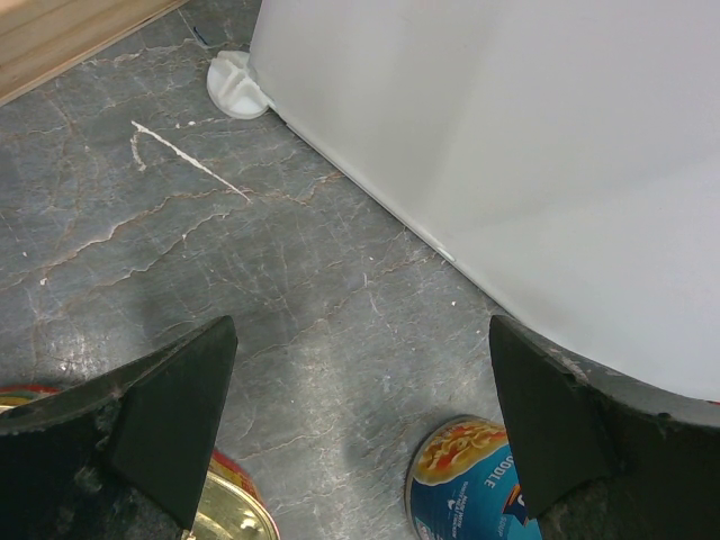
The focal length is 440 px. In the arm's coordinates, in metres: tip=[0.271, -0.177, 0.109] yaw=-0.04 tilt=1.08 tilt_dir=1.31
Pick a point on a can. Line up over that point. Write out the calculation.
Can: pixel (464, 495)
Spot straight below the gripper: (291, 331)
Gap right in the picture ≈ 0.073 m
Gap up in the picture ≈ -0.078 m
Picture right, in the arm's axes = (cos(yaw), sin(yaw)) = (cos(-0.04), sin(-0.04)) = (0.999, -0.040)
Picture up, in the arm's axes = (-sin(yaw), cos(yaw)) = (0.040, 0.999)
Move = gap right * picture right + gap up * picture up = 0.073 * (0.999, -0.040) + (-0.078) * (0.040, 0.999) = (0.070, -0.081) m
Goal = tip + move = (0.271, -0.177) + (0.070, -0.081) = (0.341, -0.258) m
Length of the move = sqrt(0.070^2 + (-0.081)^2) = 0.107 m
Lined up already (within 0.02 m)? 0.107 >= 0.02, so no
